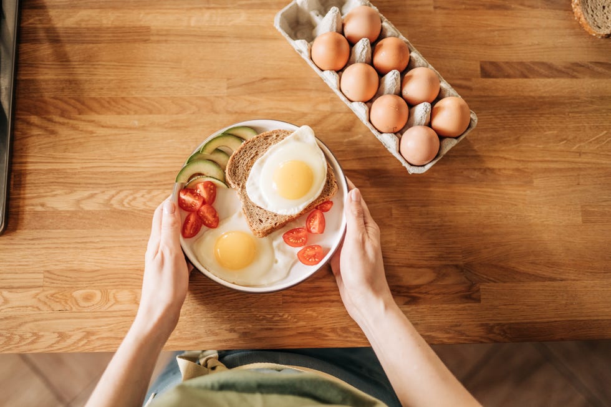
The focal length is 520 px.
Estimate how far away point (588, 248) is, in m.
0.663
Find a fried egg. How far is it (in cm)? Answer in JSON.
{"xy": [242, 253], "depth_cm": 59.6}
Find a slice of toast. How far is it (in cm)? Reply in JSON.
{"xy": [242, 171], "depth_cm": 61.9}
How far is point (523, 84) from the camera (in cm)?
68.5
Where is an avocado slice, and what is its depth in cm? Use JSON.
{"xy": [200, 171], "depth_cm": 61.1}
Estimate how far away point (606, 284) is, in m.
0.656
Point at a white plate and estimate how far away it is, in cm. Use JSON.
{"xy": [320, 239], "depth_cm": 62.0}
